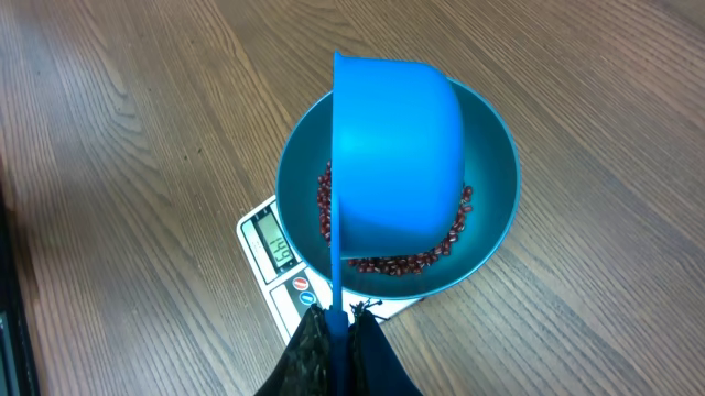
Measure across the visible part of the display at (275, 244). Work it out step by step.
Real span ≈ 5.0 cm
Edge pixels: (263, 217), (284, 262)
Span in pixels = √((284 - 263)² + (262 - 217)²) = 50 px
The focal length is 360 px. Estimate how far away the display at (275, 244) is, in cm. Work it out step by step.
Depth = focal length × real span / span in pixels = 360 × 5.0 / 50 = 36.0 cm
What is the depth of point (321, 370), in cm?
6.1
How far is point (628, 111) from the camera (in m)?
0.33
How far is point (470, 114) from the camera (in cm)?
26.5
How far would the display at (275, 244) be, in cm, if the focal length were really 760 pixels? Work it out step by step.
Depth = focal length × real span / span in pixels = 760 × 5.0 / 50 = 76.0 cm
